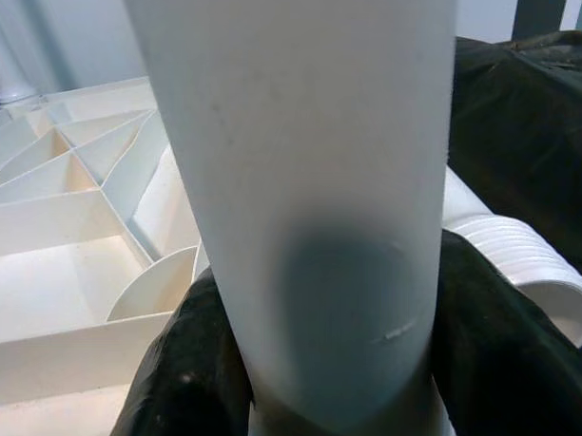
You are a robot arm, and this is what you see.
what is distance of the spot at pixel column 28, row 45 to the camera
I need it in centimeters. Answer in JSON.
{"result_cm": 54.4}
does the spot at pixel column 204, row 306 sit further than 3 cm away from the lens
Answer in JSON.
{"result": true}
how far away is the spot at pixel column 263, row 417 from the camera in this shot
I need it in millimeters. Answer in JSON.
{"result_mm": 68}
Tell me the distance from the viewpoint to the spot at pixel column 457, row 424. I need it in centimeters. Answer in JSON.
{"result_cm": 6.2}
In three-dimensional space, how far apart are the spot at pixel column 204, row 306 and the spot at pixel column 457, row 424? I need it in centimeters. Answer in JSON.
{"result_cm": 4.5}
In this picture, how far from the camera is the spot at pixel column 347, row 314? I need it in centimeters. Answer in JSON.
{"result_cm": 5.4}
